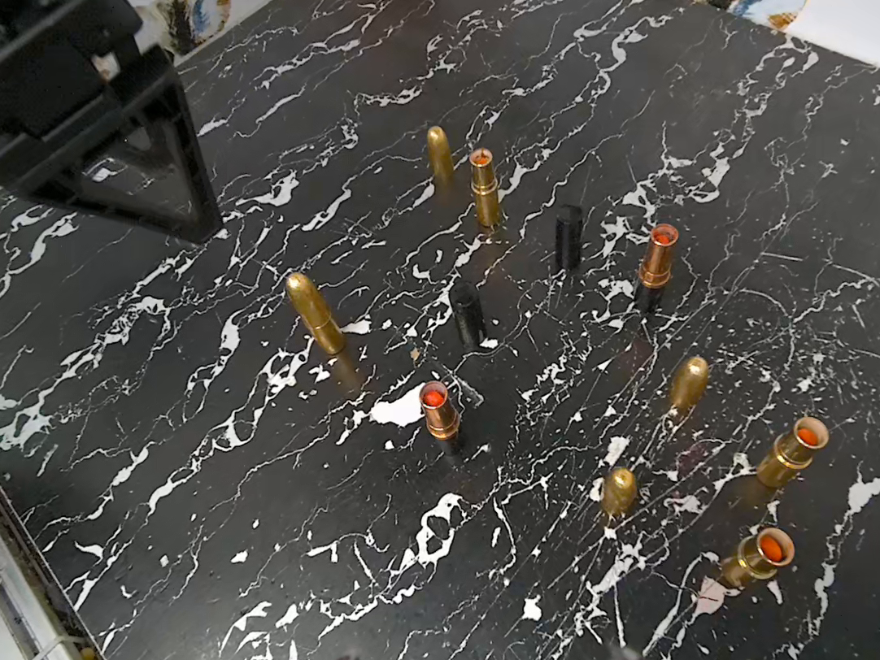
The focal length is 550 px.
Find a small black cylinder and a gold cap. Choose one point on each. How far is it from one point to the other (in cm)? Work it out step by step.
Small black cylinder: pixel (570, 216), depth ≈ 38.1 cm
Gold cap: pixel (304, 294), depth ≈ 35.1 cm
Difference across the image ≈ 18.3 cm
Depth difference = 38.1 − 35.1 = 3.0 cm
Total distance = √(difference across the image² + depth difference²) = √(18.3² + 3.0²) = 18.5 cm
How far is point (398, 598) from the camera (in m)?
0.318
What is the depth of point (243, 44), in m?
0.582
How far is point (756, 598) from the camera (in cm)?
30.0
